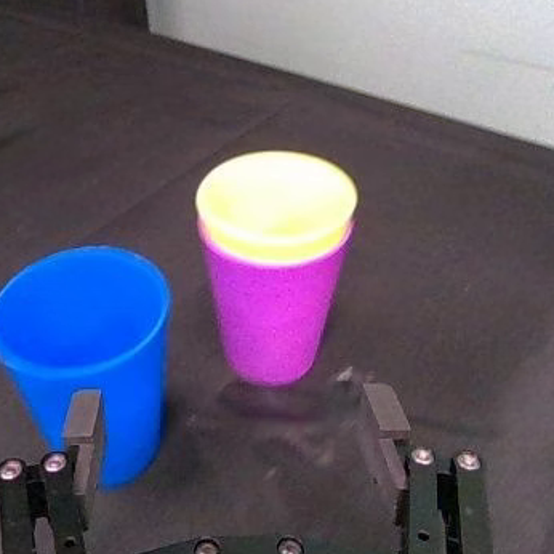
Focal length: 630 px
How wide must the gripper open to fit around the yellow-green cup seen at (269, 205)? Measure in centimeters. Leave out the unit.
6.1
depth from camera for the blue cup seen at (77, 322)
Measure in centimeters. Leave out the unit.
26.5
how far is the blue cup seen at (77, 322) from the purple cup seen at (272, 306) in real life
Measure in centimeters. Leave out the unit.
8.2
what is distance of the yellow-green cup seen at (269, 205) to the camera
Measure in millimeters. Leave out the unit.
256
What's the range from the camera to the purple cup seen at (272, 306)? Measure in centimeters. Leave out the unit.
25.2
